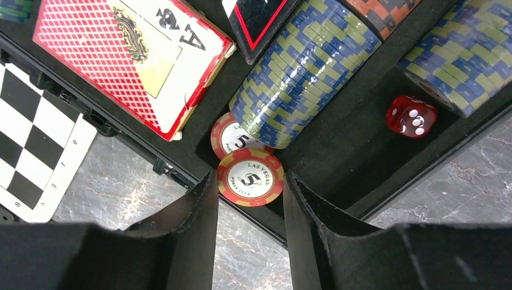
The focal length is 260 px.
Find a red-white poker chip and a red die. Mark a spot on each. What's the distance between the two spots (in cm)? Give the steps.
Red-white poker chip: at (249, 169), depth ~ 14.9 cm
Red die: at (411, 116), depth ~ 13.0 cm
Gap in the image plane ~ 8.6 cm
Depth gap = 14.9 - 13.0 = 1.9 cm
Distance = sqrt(gap in the image plane**2 + depth gap**2) = sqrt(8.6**2 + 1.9**2) = 8.8 cm
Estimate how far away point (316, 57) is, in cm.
10.6
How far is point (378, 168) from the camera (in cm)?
15.2
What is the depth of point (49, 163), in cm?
26.7
